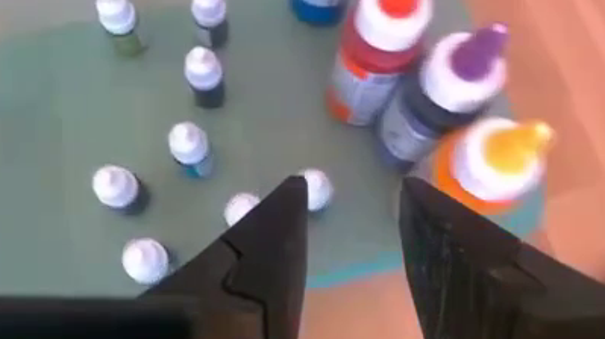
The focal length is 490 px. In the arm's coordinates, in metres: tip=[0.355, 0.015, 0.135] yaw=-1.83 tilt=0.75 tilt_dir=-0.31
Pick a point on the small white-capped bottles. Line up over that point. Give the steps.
Small white-capped bottles: at (202, 79)
Where the gripper would land: (310, 272)
Gap right in the picture: about -0.055 m
Gap up in the picture: about 0.085 m
Picture right, in the arm's axes = (cos(yaw), sin(yaw)) = (cos(-1.83), sin(-1.83)) = (-0.256, -0.967)
Picture up, in the arm's axes = (-sin(yaw), cos(yaw)) = (0.967, -0.256)
Move = gap right * picture right + gap up * picture up = -0.055 * (-0.256, -0.967) + 0.085 * (0.967, -0.256) = (0.096, 0.031) m
Goal = tip + move = (0.355, 0.015) + (0.096, 0.031) = (0.451, 0.046) m
Distance to move = sqrt(0.096^2 + 0.031^2) = 0.101 m
Lined up before moving (within 0.02 m)? 0.101 >= 0.02, so no
